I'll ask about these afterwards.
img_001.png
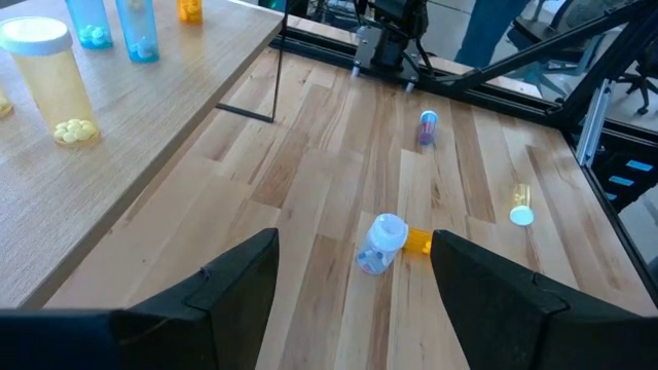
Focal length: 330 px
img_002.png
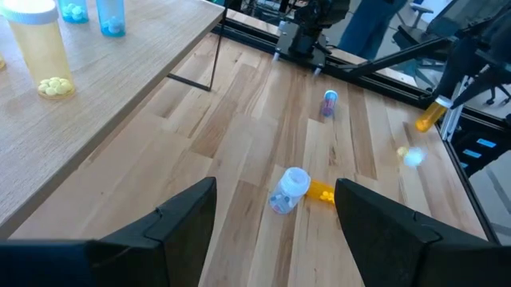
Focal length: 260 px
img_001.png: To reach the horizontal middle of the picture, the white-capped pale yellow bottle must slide right.
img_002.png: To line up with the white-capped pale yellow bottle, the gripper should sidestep left.
